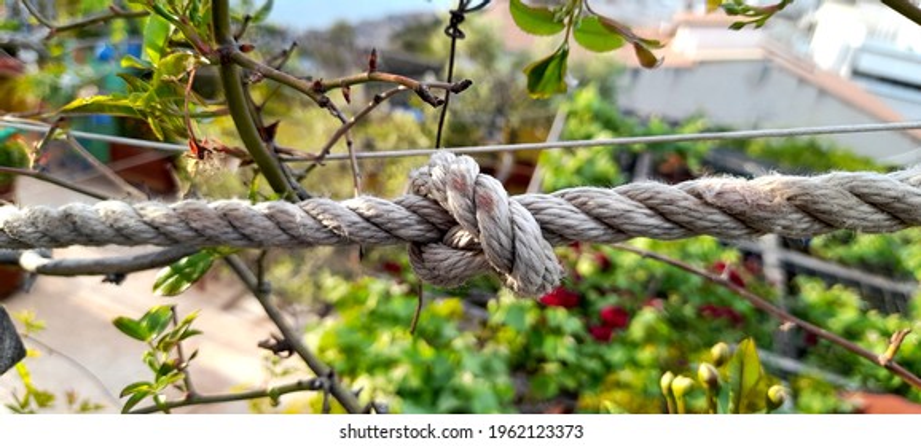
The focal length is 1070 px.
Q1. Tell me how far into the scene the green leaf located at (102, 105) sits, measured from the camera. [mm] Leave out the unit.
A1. 355

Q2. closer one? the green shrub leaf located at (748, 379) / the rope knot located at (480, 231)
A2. rope knot

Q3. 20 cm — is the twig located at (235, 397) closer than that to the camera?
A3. No.

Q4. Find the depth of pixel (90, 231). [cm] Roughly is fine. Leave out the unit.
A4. 33

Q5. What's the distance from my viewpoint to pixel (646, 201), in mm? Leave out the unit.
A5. 311

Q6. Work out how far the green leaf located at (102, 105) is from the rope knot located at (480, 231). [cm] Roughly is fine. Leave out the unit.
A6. 14

